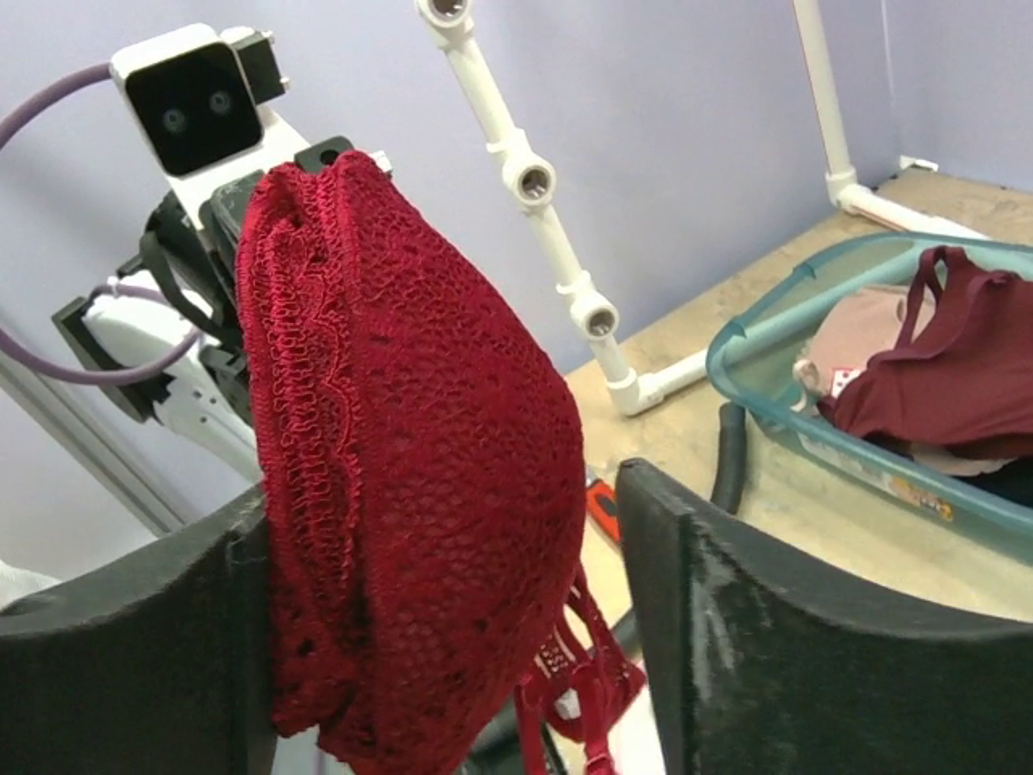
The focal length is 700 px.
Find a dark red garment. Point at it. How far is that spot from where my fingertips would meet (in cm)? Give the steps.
Where the fingertips would meet: pixel (467, 471), depth ≈ 15.0 cm
Dark red garment: pixel (1016, 383), depth ≈ 46.5 cm
Forward = object depth - fingertip depth = 46.5 - 15.0 = 31.5 cm
Right of the fingertips ≈ 36.4 cm
Down from the fingertips ≈ -2.6 cm
Distance = √(forward² + right² + down²) = √(31.5² + 36.4² + (-2.6)²) = 48.2 cm
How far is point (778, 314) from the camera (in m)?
0.683
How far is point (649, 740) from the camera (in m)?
0.424
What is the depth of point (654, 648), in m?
0.118
